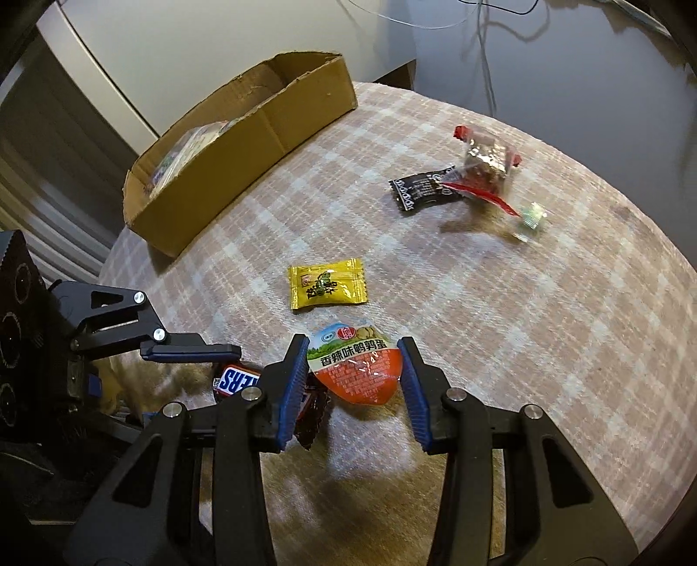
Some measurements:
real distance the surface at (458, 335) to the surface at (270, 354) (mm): 110
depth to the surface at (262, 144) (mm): 209
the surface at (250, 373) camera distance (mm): 131
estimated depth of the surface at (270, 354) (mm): 156
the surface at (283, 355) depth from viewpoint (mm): 154
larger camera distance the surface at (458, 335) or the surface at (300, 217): surface at (300, 217)
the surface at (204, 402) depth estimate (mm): 150
